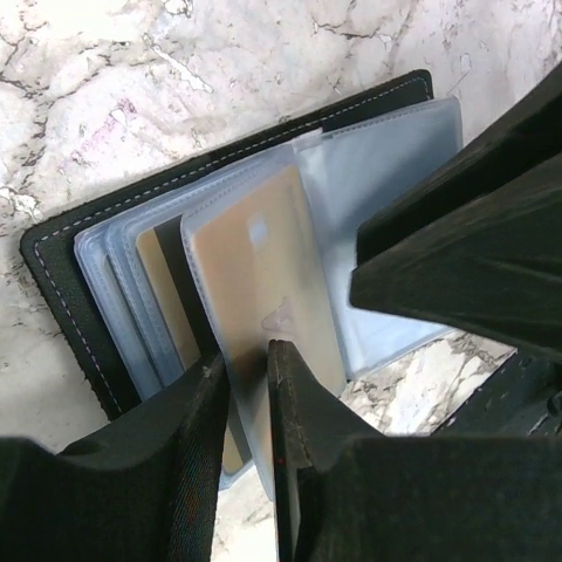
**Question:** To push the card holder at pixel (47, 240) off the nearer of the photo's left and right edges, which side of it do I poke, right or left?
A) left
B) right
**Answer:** B)

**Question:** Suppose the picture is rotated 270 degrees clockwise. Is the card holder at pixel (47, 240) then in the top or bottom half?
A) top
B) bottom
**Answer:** B)

